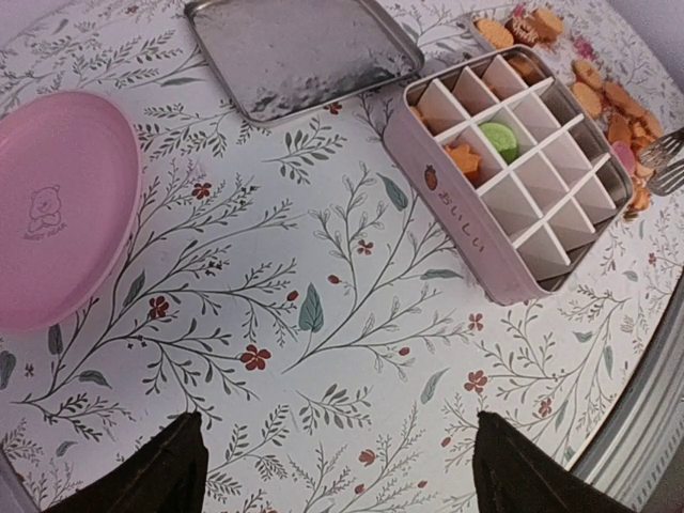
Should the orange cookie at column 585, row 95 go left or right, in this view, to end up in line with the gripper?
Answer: left
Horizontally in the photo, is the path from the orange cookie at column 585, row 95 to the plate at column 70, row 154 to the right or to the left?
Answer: left
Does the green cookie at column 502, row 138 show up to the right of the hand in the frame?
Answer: yes
